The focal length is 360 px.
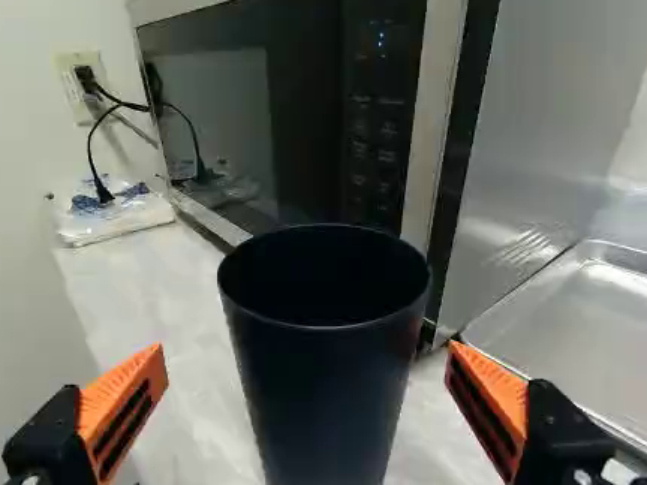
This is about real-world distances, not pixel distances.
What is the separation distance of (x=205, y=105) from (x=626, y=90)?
44.0cm

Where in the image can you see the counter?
(198, 361)

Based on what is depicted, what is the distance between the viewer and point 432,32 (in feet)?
0.63

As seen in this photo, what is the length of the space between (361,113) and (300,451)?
20.0 centimetres

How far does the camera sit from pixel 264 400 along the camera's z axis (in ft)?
0.46

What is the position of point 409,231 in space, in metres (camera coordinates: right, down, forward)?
(0.056, -0.007, 0.238)

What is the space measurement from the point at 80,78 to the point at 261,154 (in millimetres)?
498

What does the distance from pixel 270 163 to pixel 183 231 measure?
321 millimetres

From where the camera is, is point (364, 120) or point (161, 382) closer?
point (161, 382)

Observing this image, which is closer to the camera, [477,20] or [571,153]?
[477,20]

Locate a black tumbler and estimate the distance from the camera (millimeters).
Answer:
(327, 392), 128 millimeters

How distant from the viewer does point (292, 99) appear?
11.33 inches

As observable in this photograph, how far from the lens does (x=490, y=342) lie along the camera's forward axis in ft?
1.13

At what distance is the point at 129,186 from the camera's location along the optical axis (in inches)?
27.20

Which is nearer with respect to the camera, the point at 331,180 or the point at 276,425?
the point at 276,425

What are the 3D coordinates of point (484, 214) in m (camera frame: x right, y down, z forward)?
(0.115, -0.019, 0.266)

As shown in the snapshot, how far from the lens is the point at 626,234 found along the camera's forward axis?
0.49m

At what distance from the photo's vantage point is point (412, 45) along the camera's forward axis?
201 millimetres

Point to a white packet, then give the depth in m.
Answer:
[114,211], 0.594 m

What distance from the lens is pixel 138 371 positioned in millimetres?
144
